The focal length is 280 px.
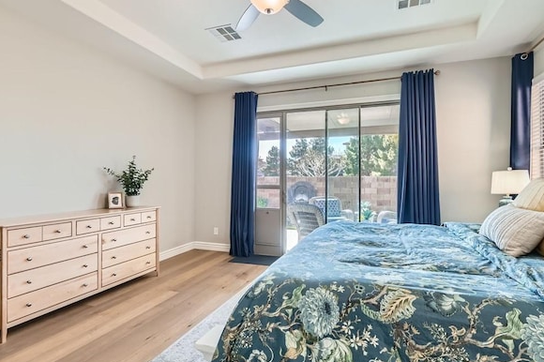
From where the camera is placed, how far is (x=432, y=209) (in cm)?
355

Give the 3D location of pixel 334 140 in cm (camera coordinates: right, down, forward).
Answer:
(97, -63, 431)

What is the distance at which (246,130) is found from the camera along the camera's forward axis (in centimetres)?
460

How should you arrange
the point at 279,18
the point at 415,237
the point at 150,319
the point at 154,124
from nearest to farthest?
the point at 415,237 → the point at 150,319 → the point at 279,18 → the point at 154,124

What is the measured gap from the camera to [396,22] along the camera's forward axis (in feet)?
9.99

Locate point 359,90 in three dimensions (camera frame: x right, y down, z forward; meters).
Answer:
(1.30, -1.33, 4.09)

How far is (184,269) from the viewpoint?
151 inches

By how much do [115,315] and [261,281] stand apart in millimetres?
1965

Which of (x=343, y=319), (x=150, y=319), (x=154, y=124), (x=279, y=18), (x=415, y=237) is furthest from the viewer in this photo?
(x=154, y=124)

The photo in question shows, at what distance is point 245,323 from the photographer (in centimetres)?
123

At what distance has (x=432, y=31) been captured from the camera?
10.5 feet

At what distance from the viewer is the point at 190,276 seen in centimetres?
357

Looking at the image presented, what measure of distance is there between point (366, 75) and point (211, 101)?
2.63m

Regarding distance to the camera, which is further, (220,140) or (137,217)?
(220,140)

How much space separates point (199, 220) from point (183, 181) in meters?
0.77

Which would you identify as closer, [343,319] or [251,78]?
[343,319]

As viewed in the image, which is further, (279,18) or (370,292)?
(279,18)

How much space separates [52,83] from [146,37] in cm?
110

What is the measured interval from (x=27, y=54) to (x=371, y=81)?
3.97 metres

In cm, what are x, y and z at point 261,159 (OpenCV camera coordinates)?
(-18, -36, 474)

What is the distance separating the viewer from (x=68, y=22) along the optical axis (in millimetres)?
2792

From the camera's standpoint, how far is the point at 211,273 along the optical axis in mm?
3677

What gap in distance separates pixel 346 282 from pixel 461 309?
430mm
